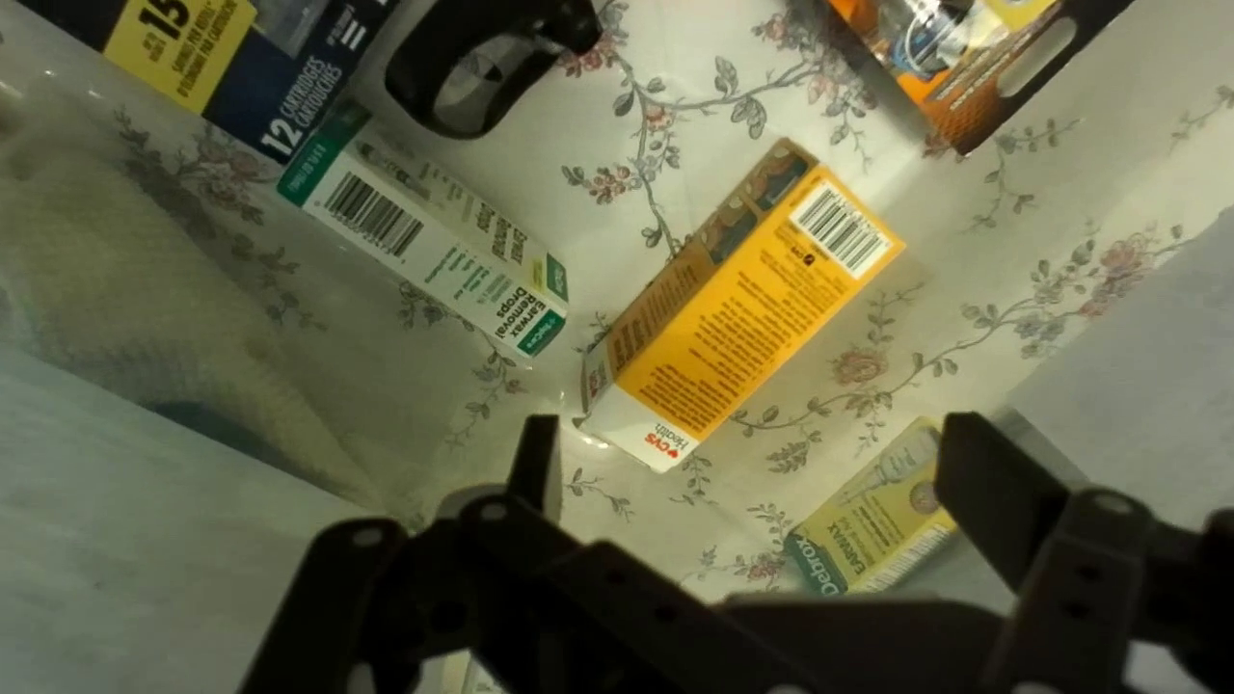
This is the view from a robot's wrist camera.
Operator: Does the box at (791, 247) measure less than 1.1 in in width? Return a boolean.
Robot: false
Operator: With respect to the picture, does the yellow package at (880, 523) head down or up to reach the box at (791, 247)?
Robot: up
